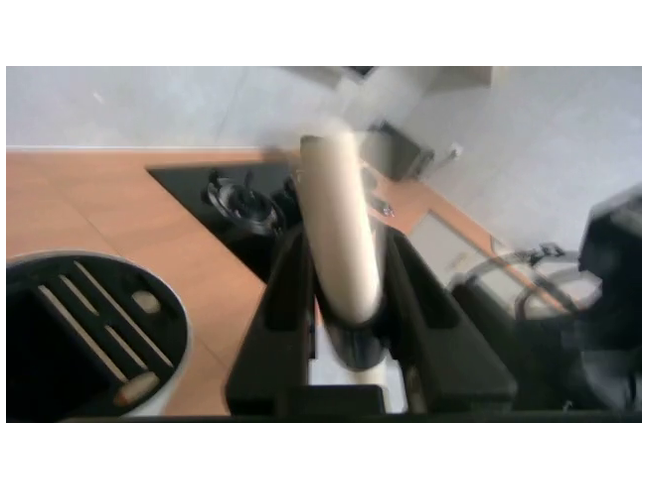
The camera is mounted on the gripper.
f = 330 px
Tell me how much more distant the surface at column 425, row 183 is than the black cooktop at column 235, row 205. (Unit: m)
1.56 meters

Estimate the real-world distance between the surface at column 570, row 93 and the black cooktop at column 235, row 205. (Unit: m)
2.17 meters

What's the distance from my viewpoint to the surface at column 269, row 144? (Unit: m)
1.25 meters

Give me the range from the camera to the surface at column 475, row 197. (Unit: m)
2.20 meters

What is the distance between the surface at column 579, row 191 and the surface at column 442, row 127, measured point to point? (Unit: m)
0.95 meters

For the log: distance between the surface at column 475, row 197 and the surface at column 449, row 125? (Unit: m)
0.53 meters

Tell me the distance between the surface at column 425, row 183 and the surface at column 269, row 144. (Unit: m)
1.48 meters

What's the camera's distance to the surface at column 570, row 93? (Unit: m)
1.89 meters

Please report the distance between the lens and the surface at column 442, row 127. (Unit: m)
2.23 meters

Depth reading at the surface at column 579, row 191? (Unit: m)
2.01 meters

